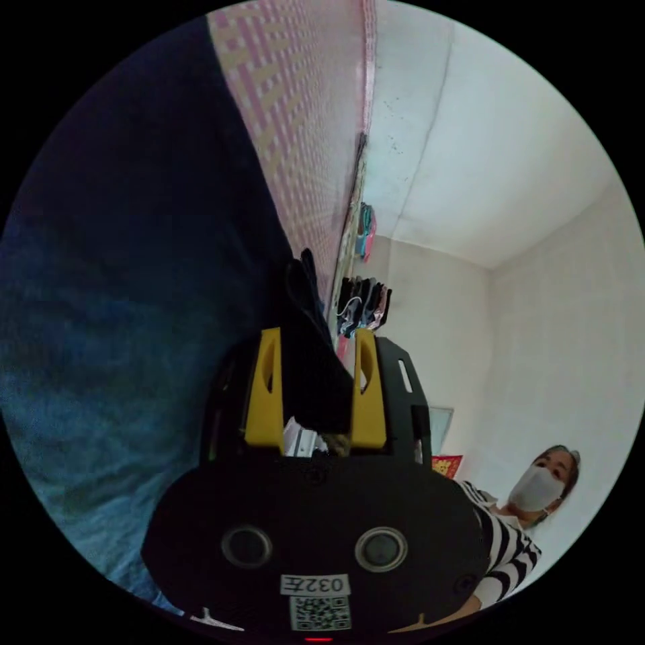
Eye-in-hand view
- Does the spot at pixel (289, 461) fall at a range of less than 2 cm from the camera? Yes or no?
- No.
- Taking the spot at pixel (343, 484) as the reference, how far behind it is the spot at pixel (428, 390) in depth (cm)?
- 181.7 cm.
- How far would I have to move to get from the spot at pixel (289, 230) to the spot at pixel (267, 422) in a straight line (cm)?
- 24.8 cm.
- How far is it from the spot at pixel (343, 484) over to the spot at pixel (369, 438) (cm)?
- 2.3 cm.
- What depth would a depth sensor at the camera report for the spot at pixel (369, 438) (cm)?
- 6.3 cm.
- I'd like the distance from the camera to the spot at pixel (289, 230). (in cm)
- 24.1 cm.
